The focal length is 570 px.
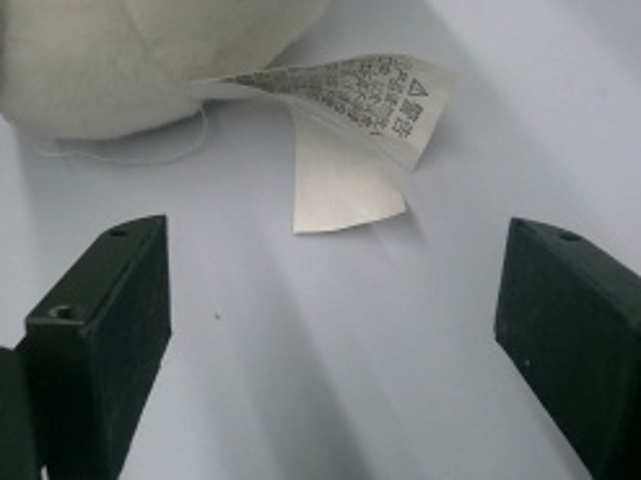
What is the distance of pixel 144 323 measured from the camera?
0.088 meters

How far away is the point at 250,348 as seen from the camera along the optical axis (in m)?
0.155

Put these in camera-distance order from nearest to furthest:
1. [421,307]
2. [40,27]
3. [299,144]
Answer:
[40,27] → [421,307] → [299,144]

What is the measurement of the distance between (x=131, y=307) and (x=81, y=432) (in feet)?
0.060

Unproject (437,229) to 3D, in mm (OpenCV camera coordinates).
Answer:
(34, -3, 167)

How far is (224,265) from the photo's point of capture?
16.7cm

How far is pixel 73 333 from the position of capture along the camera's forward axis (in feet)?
0.217

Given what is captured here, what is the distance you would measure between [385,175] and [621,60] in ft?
0.291

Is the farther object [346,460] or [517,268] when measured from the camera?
[346,460]

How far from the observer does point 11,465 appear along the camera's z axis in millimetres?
52

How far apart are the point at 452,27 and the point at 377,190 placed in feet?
0.244

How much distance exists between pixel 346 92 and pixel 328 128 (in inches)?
0.66

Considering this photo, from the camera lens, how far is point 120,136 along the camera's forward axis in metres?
0.175

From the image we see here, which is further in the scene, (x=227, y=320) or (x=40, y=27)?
(x=227, y=320)

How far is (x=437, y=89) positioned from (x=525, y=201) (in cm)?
4.2

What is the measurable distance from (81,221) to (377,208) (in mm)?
95

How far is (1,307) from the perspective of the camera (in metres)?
0.167

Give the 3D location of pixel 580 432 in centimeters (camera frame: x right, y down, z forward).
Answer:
(3.6, 2.7, 8.2)

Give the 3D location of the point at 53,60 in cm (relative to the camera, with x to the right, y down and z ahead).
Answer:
(-7.0, -4.7, 14.0)

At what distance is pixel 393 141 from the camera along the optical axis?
0.176m

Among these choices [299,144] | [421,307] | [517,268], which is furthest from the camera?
[299,144]

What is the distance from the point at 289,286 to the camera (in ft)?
0.534

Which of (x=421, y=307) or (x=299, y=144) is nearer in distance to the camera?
(x=421, y=307)
